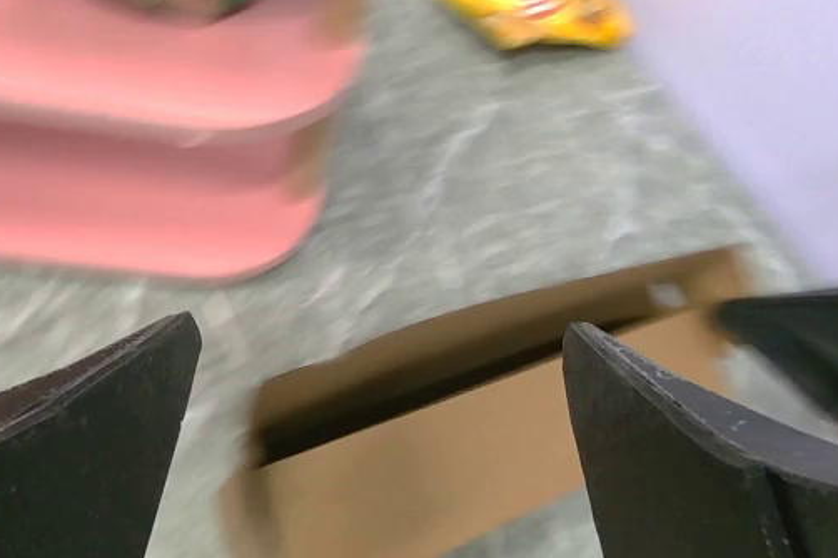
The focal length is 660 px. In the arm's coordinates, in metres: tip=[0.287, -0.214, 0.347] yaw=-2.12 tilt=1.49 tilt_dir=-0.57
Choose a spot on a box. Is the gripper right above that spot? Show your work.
Box: at (396, 450)
Spot straight below the gripper: (287, 494)
Error right in the image ≈ 0.045 m
Error up in the image ≈ 0.023 m
Image right, in the arm's axes = (cos(yaw), sin(yaw)) = (cos(-2.12), sin(-2.12)) = (-0.522, -0.853)
Image up, in the arm's axes = (-sin(yaw), cos(yaw)) = (0.853, -0.522)
Move = error right × image right + error up × image up = 0.045 × (-0.522, -0.853) + 0.023 × (0.853, -0.522) = (-0.004, -0.050) m
New position = tip + move = (0.287, -0.214) + (-0.004, -0.050) = (0.283, -0.264) m
Length of the move = √((-0.004)² + (-0.050)²) = 0.050 m
Lined up (within 0.02 m)? 0.050 ≥ 0.02, so no
